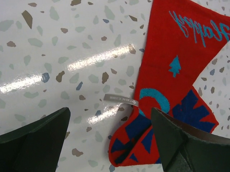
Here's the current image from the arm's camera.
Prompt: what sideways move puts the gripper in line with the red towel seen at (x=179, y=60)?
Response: right 0.132 meters

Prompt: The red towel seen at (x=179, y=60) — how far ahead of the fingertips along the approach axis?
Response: 0.140 meters

